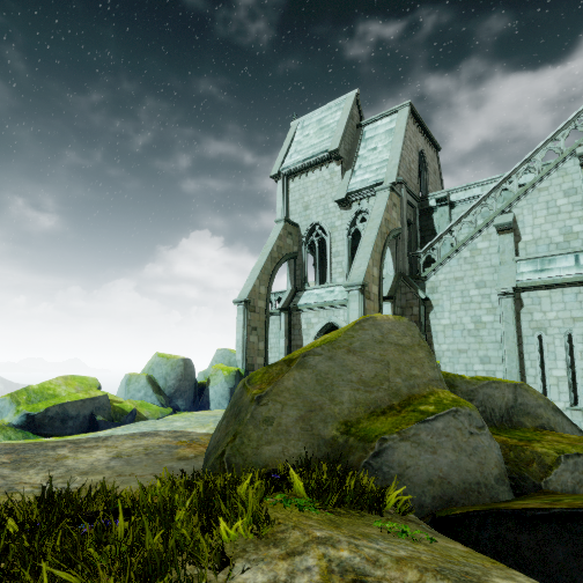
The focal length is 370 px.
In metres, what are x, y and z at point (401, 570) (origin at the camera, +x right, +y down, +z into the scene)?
(0.71, 1.81, 2.33)

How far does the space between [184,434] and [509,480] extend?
8.09 meters

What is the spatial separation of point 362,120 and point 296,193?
6955 mm

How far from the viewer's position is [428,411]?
663cm

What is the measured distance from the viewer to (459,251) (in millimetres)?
19777

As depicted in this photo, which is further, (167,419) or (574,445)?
(167,419)

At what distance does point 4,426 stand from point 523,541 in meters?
11.8

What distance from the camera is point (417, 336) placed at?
8673mm

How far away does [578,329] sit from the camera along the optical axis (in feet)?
51.2

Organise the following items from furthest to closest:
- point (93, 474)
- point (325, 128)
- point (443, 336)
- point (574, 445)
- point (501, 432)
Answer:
point (325, 128) > point (443, 336) > point (501, 432) > point (574, 445) > point (93, 474)

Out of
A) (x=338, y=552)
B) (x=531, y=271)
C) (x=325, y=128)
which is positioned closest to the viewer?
(x=338, y=552)

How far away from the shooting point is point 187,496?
11.0ft

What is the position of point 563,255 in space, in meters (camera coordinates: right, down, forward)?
(11.54, -1.48, 16.93)

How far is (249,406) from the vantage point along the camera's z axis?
270 inches

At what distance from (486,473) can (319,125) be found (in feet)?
84.9

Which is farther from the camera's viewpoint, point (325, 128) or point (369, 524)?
point (325, 128)

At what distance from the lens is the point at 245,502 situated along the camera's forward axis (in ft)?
9.96

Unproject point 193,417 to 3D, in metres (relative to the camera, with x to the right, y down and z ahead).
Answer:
(-3.94, 5.05, 14.28)

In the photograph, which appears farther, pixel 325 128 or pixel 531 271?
pixel 325 128

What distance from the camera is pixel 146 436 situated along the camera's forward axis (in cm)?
1000

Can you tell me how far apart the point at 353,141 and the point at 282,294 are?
11.2 metres

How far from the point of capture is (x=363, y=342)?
8.19 m

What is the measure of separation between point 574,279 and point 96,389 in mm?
19097
